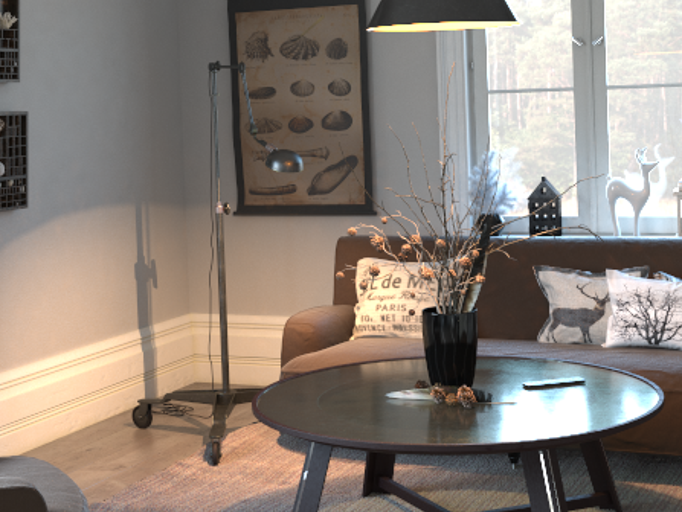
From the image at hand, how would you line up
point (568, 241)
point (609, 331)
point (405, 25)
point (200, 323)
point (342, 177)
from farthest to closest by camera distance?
point (200, 323), point (342, 177), point (568, 241), point (609, 331), point (405, 25)

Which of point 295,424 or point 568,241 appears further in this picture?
point 568,241

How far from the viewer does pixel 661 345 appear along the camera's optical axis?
5.27m

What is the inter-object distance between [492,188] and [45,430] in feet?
7.49

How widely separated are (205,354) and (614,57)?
260cm

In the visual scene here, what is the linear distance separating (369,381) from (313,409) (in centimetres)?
42

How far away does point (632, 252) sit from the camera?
561 centimetres

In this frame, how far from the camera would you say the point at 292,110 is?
6757 millimetres

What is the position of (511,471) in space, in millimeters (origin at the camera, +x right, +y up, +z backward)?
(646, -811, -5226)

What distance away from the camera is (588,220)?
249 inches

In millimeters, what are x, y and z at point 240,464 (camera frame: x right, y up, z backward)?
(-397, -815, -5425)

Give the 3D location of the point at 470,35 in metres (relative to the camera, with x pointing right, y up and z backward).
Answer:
(0.62, 1.06, -6.45)

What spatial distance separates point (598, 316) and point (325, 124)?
1.90 metres

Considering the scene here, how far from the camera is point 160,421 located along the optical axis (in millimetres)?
6303

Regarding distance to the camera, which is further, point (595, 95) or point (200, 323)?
point (200, 323)

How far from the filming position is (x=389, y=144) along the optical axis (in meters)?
6.62

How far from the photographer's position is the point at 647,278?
18.3 ft

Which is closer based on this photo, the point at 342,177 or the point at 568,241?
the point at 568,241

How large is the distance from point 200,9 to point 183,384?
194 centimetres

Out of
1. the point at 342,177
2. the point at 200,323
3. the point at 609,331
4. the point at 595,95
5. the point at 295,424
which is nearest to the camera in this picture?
the point at 295,424

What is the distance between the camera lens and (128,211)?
661 centimetres

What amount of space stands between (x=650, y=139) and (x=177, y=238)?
2.47 m

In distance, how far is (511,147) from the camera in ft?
21.1
